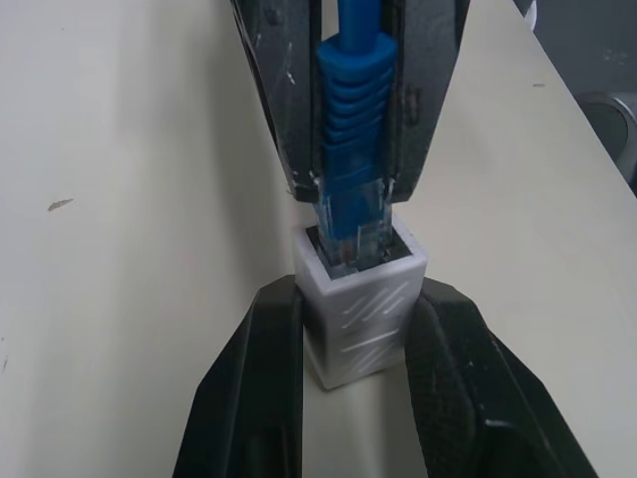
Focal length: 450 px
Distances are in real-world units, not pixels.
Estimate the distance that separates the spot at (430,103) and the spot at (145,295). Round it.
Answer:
9 cm.
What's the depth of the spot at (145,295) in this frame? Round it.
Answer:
11 cm.
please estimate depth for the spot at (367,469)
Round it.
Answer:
9 cm.
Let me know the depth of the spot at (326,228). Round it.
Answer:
7 cm.
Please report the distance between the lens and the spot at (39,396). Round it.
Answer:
10 cm.
